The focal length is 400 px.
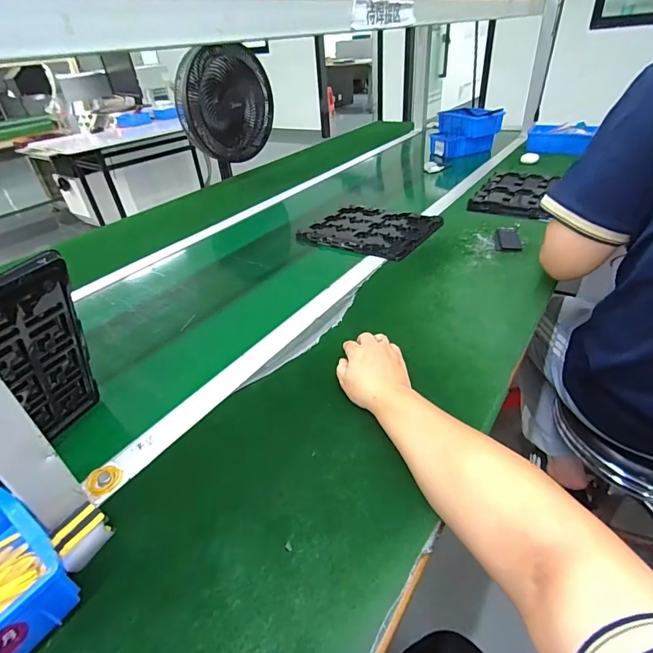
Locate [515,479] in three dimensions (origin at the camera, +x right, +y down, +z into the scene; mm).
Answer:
(145, 118, 307)

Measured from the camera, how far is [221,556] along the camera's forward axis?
0.36 meters

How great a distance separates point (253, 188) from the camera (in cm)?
129.9

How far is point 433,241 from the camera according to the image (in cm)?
86.8

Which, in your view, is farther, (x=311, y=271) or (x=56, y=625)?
(x=311, y=271)

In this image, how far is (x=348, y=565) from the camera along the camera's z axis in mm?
347

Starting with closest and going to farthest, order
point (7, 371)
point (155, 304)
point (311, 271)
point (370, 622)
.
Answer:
1. point (370, 622)
2. point (7, 371)
3. point (155, 304)
4. point (311, 271)

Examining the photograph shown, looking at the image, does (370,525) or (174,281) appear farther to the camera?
(174,281)

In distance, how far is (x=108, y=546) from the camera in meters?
0.38

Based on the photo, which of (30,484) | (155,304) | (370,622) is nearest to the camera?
(370,622)

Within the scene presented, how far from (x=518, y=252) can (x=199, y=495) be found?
720 millimetres

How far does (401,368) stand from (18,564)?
16.77 inches

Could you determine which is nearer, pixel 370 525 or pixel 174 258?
pixel 370 525

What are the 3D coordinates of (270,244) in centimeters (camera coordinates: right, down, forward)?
(-13.4, -19.4, 94.4)

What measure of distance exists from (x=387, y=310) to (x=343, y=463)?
0.30 m

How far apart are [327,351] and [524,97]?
5.124 feet

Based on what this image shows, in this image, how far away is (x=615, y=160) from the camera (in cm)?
51.4

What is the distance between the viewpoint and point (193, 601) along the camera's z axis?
0.34 metres

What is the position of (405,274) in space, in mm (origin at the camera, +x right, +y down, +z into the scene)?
(149, -98, 752)

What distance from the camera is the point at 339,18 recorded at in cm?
55.1

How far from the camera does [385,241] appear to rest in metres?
0.84

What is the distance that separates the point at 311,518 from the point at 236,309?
0.44 metres

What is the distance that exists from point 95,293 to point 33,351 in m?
0.44
